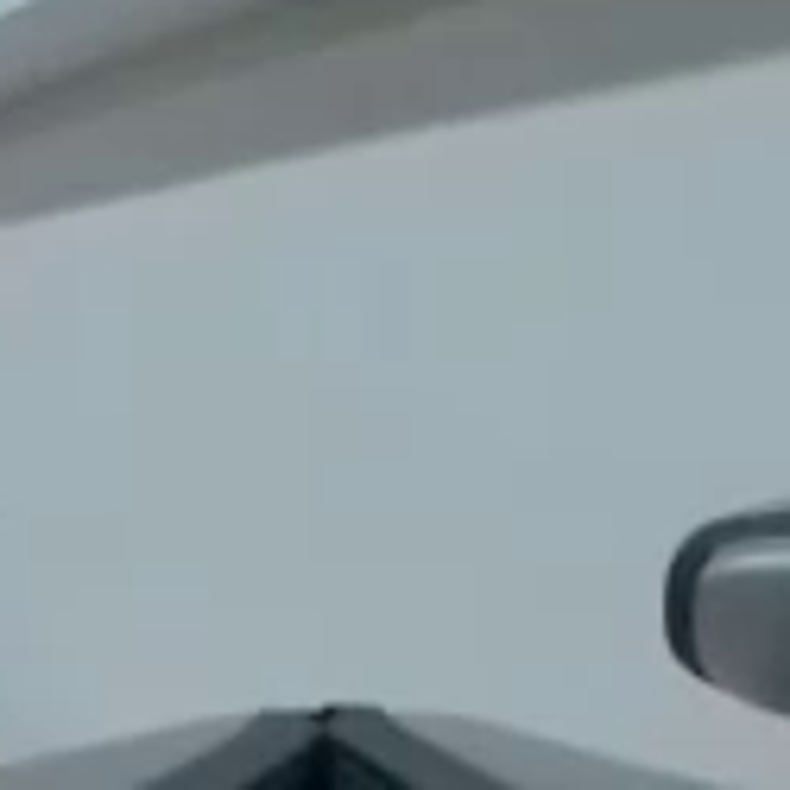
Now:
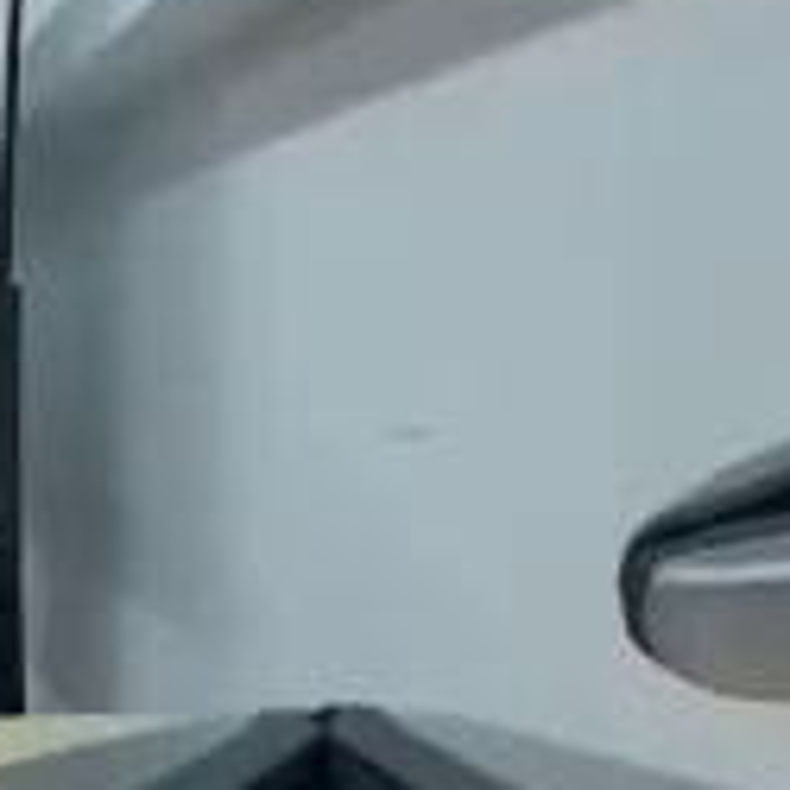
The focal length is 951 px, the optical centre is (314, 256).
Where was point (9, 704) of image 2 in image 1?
out of view
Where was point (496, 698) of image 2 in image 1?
[47, 726]
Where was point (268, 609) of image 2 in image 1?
out of view
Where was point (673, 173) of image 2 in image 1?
[175, 328]
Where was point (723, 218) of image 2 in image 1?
[204, 365]
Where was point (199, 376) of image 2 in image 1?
out of view
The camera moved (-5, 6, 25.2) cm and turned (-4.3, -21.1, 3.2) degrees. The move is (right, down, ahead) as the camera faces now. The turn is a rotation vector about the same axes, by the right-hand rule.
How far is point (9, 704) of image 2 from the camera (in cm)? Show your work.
In image 1: out of view, so can't triangulate
Depth by eye ≈ 102.9 cm
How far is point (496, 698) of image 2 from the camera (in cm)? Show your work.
In image 1: (47, 726)
Lens distortion: too large to triangulate
Depth by eye ≈ 77.6 cm
